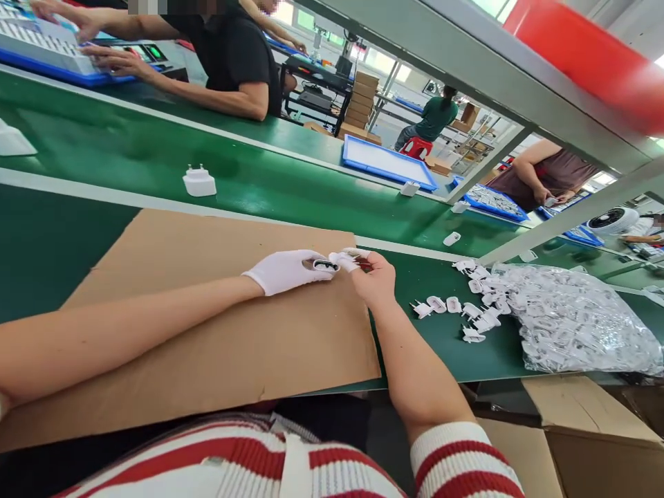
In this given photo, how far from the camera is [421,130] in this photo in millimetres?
2663

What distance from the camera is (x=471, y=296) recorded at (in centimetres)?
47.4

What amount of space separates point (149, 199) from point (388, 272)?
48.0cm

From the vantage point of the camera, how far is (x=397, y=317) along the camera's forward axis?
30.0 cm

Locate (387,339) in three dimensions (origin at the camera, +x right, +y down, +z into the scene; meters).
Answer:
(0.082, 0.177, 0.304)

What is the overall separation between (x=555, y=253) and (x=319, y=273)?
2065mm

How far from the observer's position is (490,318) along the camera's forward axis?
413 millimetres

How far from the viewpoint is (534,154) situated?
37.63 inches

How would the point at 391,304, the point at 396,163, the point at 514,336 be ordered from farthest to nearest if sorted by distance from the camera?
1. the point at 396,163
2. the point at 514,336
3. the point at 391,304

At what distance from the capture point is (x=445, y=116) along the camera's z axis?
239.6 cm

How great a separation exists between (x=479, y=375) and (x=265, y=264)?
0.501 metres

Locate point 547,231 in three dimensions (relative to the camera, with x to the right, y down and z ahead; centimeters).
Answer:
(51.6, -5.8, 42.0)

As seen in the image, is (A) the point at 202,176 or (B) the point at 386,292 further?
(A) the point at 202,176

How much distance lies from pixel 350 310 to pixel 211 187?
0.438 m

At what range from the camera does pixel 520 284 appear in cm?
50.0

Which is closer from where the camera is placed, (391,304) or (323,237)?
(391,304)

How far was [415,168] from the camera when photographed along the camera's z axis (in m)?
0.987

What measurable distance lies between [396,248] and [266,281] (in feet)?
1.032

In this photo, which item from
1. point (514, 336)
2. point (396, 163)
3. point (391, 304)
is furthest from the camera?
point (396, 163)

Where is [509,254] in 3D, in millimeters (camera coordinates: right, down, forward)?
(506, 21, 523)

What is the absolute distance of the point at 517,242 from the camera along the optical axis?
49.5 cm

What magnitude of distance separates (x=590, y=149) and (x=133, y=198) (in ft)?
2.744

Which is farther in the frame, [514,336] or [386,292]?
[514,336]
